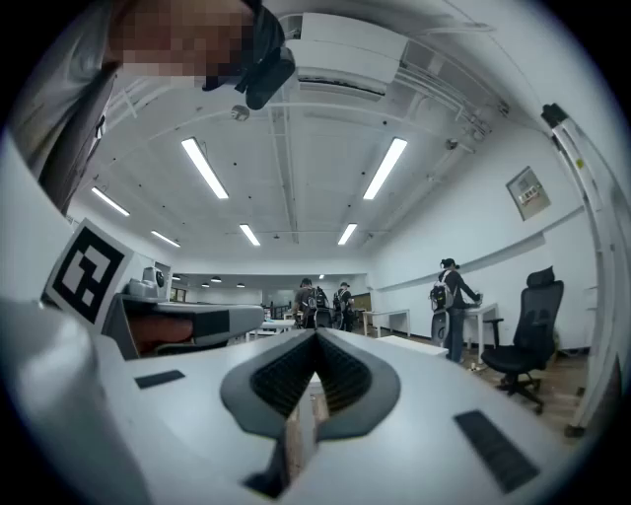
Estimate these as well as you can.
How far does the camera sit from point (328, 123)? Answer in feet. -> That's 5.8 ft.
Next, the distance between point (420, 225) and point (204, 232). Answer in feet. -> Somewhere around 21.5 ft.
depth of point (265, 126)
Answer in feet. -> 5.9 ft from the camera.
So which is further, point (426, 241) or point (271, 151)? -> Point (426, 241) is the farther one.
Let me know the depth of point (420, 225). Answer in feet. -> The camera is 9.5 ft from point (420, 225).
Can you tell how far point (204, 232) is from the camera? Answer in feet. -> The camera is 15.0 ft from point (204, 232).
